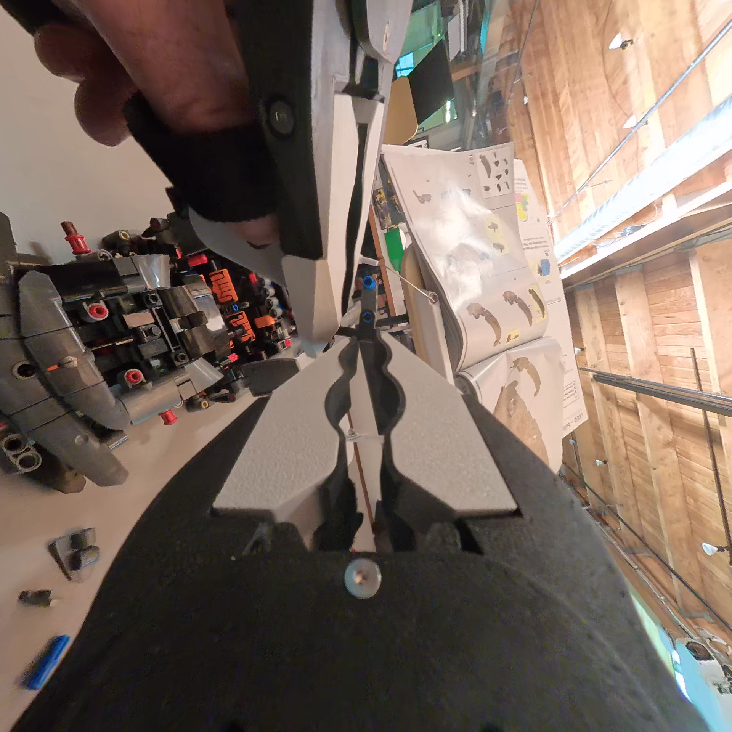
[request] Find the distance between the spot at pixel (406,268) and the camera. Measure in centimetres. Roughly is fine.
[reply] 34 cm
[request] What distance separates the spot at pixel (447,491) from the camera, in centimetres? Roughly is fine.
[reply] 7 cm
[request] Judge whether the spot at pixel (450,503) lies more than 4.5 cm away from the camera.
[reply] Yes
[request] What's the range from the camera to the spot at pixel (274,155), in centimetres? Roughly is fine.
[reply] 7 cm
